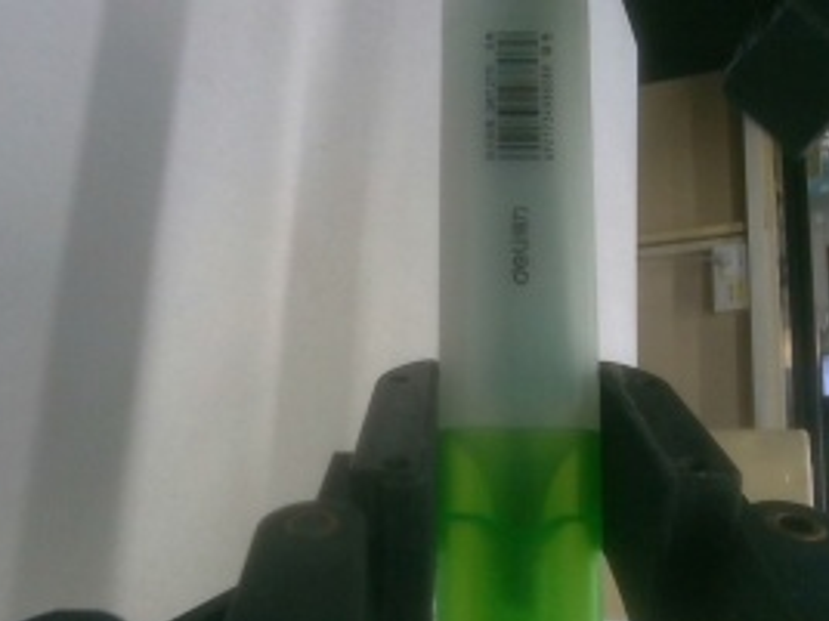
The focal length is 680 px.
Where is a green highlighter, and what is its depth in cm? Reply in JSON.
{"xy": [518, 610], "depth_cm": 7.7}
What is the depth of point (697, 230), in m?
1.56
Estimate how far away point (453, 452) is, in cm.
8.1
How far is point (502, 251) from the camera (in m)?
0.08
